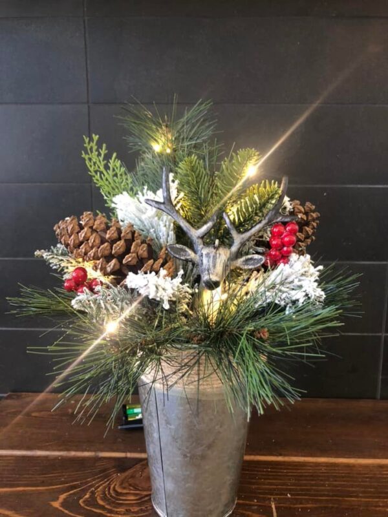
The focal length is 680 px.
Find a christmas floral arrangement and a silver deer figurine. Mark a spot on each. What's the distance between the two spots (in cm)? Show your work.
Christmas floral arrangement: pixel (186, 270), depth ≈ 76.4 cm
Silver deer figurine: pixel (215, 253), depth ≈ 70.1 cm
Gap across the image ≈ 3.6 cm
Depth gap = 76.4 - 70.1 = 6.3 cm
Distance = √(gap across the image² + depth gap²) = √(3.6² + 6.3²) = 7.3 cm
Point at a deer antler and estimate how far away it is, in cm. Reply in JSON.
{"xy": [177, 216], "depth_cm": 72.5}
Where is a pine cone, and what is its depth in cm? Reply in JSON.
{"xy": [110, 247], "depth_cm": 71.8}
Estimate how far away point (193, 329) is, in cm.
68.3
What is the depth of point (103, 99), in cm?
116.3
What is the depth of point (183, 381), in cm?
71.1
